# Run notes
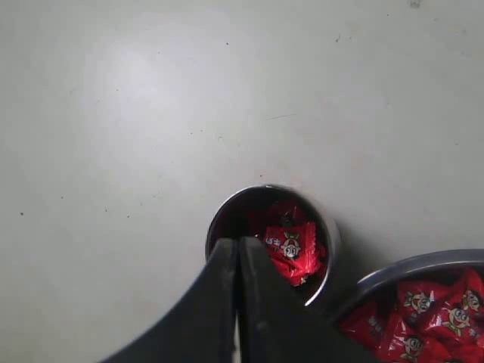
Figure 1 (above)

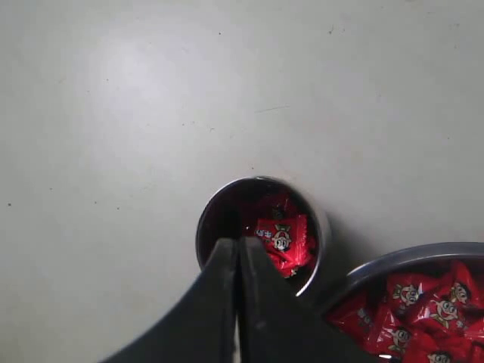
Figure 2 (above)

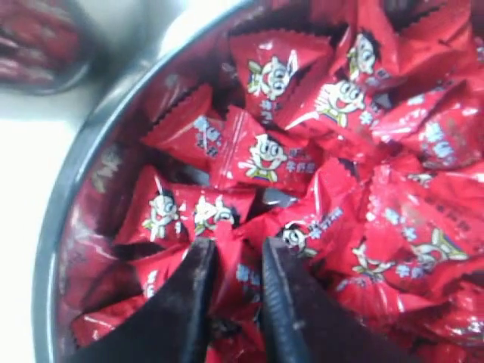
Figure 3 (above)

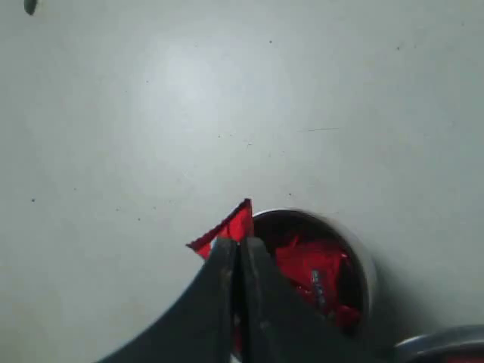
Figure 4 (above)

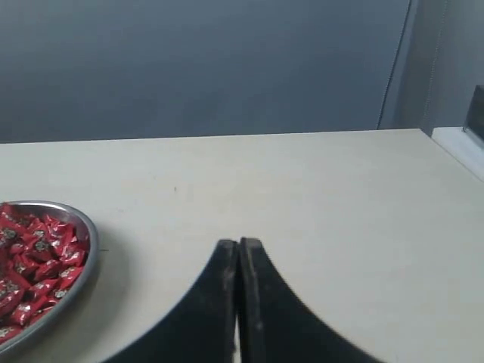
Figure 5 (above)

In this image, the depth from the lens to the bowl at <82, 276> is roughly 343 mm.
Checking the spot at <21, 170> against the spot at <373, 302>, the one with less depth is the spot at <373, 302>.
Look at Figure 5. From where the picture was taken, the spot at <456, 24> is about 708 mm away.
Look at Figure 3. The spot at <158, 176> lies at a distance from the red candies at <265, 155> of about 40 mm.
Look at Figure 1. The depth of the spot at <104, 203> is 305 mm.
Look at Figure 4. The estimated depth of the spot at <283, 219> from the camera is 163 mm.
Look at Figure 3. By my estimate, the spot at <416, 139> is 107 mm from the camera.
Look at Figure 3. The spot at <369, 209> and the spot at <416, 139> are 25 mm apart.
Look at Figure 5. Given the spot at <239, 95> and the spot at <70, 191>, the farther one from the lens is the spot at <239, 95>.
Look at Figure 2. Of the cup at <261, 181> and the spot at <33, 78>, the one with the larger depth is the spot at <33, 78>.
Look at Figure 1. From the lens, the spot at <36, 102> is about 345 mm away.
